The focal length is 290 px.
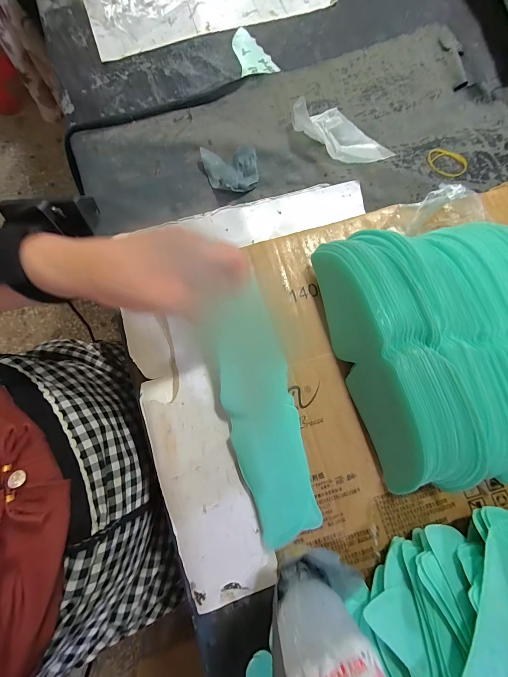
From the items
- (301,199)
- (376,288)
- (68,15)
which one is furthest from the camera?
(68,15)

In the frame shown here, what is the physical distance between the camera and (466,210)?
0.322 metres

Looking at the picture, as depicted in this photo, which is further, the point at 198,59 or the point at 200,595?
the point at 198,59

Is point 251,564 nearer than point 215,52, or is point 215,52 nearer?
point 251,564

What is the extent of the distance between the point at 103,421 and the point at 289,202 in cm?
32.8

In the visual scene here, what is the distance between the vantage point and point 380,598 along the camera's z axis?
0.233 meters

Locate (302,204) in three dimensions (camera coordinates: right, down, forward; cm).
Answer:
(5.8, -15.9, 34.1)

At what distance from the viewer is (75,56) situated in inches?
14.86

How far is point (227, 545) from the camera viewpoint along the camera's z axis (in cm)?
27.2

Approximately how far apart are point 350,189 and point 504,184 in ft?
0.613

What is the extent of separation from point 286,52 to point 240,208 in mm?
239

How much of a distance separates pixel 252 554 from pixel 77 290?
0.905ft

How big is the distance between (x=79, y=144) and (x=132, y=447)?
36.6cm

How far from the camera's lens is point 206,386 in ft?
0.989

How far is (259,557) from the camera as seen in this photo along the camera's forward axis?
0.269 meters

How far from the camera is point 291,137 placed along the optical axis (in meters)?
0.355

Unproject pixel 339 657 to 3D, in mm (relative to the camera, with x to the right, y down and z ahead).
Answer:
(41, 154, 140)

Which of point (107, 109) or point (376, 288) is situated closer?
point (376, 288)

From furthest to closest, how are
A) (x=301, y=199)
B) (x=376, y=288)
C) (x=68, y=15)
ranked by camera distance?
(x=68, y=15)
(x=301, y=199)
(x=376, y=288)

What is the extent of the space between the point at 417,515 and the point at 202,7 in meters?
0.661

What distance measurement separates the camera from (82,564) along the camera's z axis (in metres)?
0.263

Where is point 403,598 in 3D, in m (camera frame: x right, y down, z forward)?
(0.123, 0.214, 0.237)

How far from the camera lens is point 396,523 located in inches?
10.59
